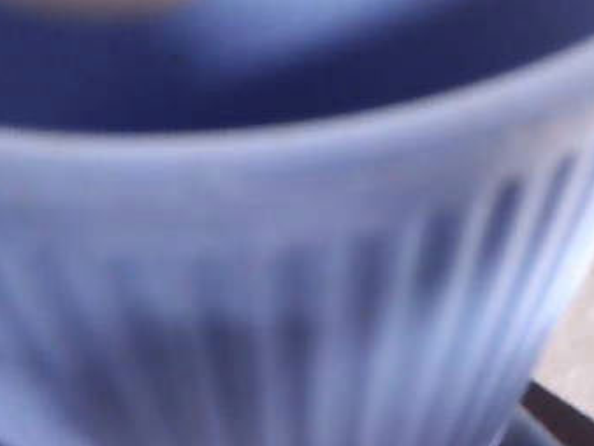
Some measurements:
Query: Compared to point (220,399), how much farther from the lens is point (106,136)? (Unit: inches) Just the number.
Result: 2.3
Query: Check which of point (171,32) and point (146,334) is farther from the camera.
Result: point (171,32)
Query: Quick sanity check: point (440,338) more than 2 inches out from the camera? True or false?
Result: True
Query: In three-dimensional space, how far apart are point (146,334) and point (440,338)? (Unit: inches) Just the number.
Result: 0.9
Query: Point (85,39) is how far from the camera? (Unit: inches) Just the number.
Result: 4.4
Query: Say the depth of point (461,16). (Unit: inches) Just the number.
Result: 4.1
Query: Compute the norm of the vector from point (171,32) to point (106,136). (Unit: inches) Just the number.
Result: 0.7
